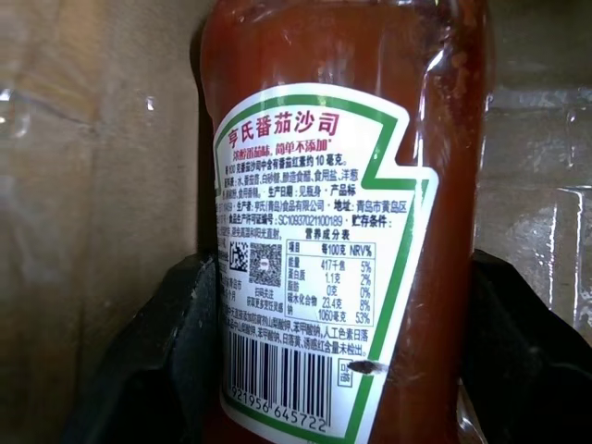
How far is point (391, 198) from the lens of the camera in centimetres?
6.5

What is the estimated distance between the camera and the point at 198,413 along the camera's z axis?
7.0 cm

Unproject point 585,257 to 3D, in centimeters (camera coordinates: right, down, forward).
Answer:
(8.7, 1.1, 10.7)

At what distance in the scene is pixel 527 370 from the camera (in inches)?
2.40

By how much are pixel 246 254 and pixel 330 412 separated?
0.033 metres

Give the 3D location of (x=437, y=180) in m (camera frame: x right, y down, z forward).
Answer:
(0.027, -0.007, 0.067)

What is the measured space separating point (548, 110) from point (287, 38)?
9.0 centimetres

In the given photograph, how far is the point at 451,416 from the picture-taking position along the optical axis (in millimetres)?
74

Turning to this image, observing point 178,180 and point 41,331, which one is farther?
point 178,180

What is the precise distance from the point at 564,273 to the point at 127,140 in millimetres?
125

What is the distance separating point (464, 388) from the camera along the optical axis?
0.260 ft

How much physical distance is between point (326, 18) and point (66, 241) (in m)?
0.064

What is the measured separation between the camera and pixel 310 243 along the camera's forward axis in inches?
2.66

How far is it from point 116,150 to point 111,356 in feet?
0.138

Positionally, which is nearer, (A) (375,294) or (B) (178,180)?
(A) (375,294)

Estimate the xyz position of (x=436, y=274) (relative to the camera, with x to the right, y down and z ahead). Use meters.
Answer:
(0.027, 0.010, 0.067)

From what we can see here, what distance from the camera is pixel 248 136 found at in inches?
2.84

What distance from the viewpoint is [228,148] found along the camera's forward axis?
0.077 meters

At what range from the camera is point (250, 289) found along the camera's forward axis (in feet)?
0.236
